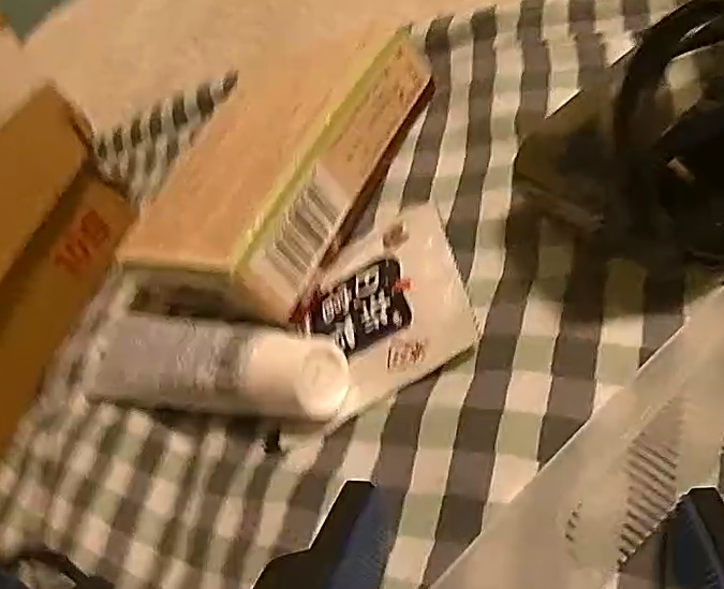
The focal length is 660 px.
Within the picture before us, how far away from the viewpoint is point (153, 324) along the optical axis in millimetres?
206

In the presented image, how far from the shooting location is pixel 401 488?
13.4 cm

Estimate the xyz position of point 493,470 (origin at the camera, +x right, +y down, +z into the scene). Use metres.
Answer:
(0.025, 0.035, 0.126)

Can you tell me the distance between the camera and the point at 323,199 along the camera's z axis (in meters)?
0.19

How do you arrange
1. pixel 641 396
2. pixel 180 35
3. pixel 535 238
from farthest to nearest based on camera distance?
pixel 180 35 > pixel 535 238 > pixel 641 396

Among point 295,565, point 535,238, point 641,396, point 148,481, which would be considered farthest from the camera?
point 148,481

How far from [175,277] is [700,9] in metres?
0.15

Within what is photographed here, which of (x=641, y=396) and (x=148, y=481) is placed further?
(x=148, y=481)

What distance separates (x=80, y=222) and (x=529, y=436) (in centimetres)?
21.1

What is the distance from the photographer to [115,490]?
18.6 centimetres

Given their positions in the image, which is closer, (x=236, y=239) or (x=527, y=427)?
(x=527, y=427)

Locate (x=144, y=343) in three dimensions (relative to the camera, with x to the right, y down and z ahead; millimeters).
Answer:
(-71, 15, 205)

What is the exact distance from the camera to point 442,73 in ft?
0.72

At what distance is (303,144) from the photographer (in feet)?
0.61

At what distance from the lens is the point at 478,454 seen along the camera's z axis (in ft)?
0.43

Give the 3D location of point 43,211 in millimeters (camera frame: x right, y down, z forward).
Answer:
(-128, -33, 239)

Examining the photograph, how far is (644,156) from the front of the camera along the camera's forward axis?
119 millimetres

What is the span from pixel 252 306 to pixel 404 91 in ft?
0.28

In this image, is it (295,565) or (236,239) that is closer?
(295,565)

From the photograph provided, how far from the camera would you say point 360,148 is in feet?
0.65

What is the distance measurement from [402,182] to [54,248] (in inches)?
5.77

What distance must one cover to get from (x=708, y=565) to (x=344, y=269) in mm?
129

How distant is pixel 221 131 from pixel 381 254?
0.270 ft
